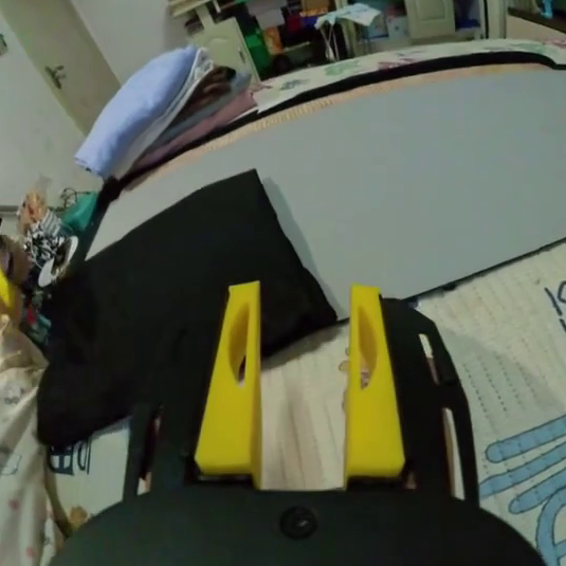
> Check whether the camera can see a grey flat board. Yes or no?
Yes.
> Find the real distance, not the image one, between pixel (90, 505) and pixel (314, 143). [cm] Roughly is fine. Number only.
75
